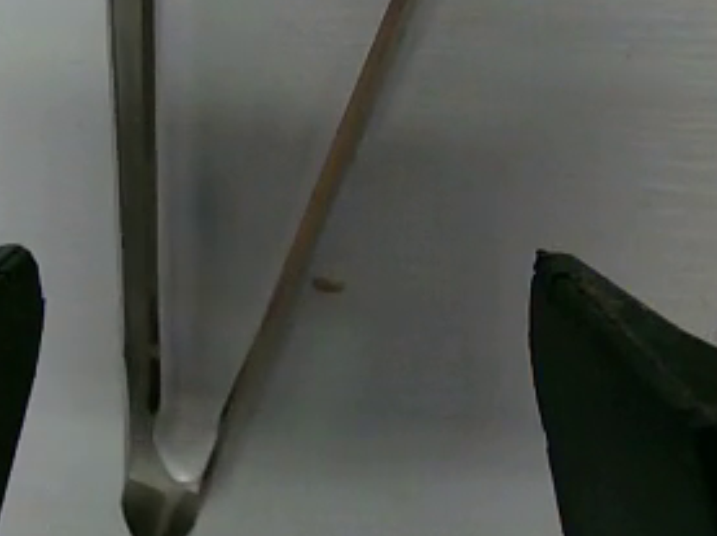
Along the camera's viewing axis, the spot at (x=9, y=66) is 20.9 centimeters out.
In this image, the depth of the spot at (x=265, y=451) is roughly 24.2 centimeters.
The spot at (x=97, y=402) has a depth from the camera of 24.4 centimeters.
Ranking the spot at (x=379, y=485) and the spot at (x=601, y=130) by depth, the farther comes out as the spot at (x=379, y=485).
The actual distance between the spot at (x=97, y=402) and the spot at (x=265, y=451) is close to 4.2 centimeters.
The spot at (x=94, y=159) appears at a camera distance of 21.5 centimeters.
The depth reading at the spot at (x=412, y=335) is 22.1 centimeters.
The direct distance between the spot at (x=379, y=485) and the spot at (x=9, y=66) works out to 12.5 centimeters.
